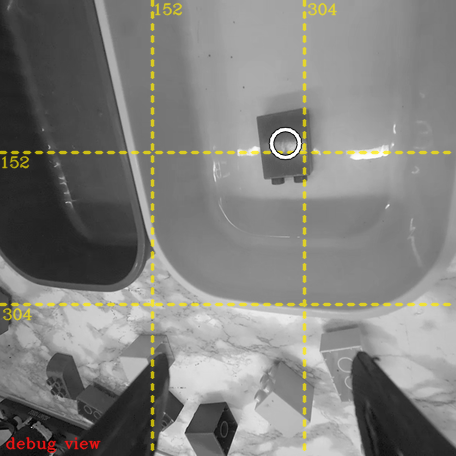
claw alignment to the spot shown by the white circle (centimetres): 2 right; 6 up
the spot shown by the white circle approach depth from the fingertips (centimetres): 10
